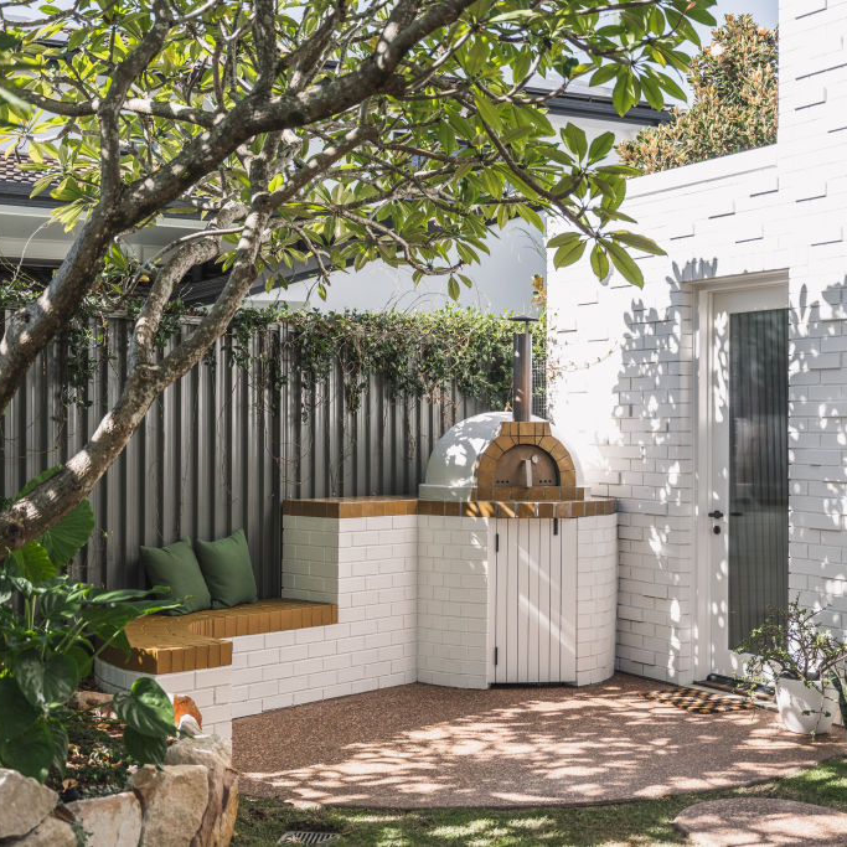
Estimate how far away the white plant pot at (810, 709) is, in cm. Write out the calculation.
Opposite edges: (777, 705), (838, 705)
Real size ≈ 31.4 cm
Apparent size = 838 - 777 = 61 px
Focal length ≈ 1060 px
Distance = focal length * real size / apparent size = 1060 * 31.4 / 61 = 545.6 cm
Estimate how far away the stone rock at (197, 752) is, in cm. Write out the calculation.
Opposite edges: (167, 748), (231, 754)
Real size ≈ 23.1 cm
Apparent size = sqrt((231 - 167)^2 + (754 - 748)^2) = 64 px
Distance = focal length * real size / apparent size = 1060 * 23.1 / 64 = 382.6 cm
